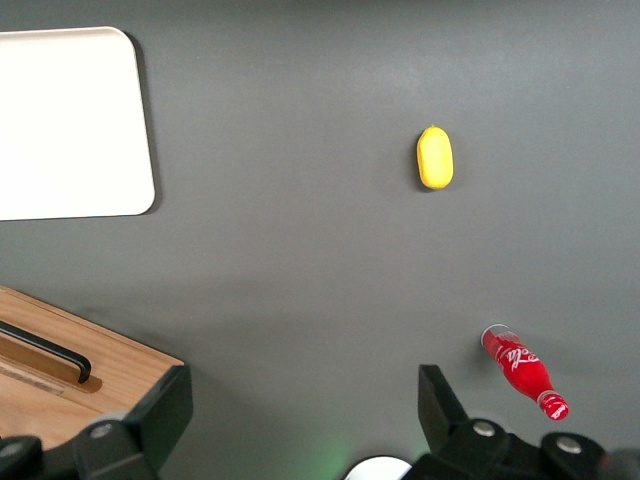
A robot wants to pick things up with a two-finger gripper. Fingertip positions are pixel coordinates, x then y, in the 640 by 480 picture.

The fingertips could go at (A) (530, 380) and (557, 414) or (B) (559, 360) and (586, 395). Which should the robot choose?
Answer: A

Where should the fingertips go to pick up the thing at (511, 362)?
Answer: [[528, 410], [561, 382]]

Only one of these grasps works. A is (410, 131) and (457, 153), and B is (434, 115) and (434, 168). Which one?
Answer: A

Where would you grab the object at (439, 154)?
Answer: [[409, 161], [454, 153]]

